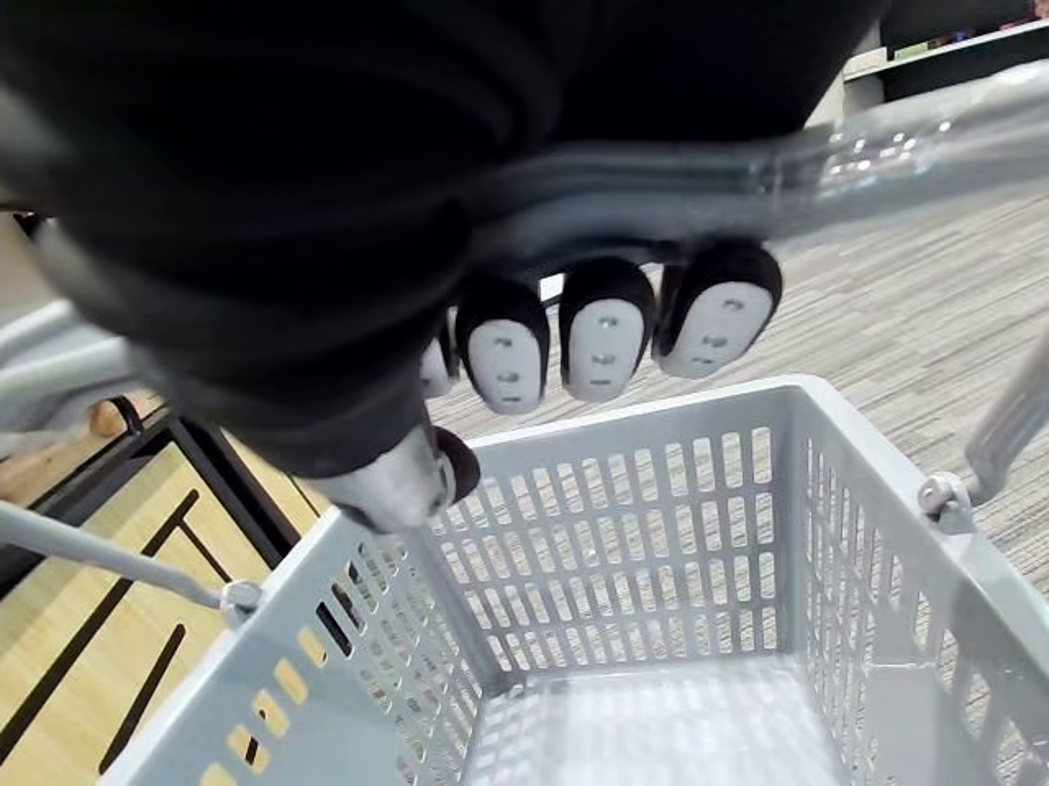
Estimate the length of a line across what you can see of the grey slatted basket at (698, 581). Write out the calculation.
True size ≈ 25.5 cm
Edge pixels: (267, 581), (1021, 581)
Size in the image = 1021 − 267 = 754 px
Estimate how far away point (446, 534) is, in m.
0.314
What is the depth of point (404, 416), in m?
0.072
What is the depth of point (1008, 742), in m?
0.105
